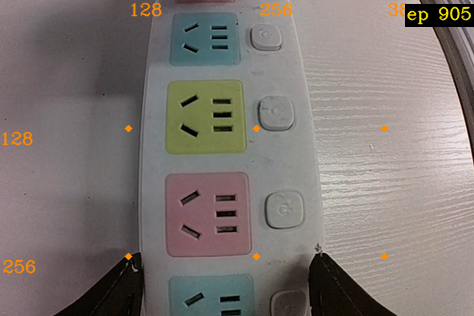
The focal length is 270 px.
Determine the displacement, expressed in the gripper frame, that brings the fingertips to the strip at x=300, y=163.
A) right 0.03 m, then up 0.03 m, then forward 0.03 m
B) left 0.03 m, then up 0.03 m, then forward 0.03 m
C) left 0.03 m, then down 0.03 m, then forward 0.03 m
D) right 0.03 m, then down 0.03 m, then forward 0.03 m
A
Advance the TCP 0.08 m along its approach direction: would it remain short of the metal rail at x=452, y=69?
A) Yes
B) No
A
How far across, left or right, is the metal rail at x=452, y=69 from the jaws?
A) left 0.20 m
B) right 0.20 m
B
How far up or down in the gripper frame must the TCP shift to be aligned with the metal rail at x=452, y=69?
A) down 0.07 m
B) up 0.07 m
B
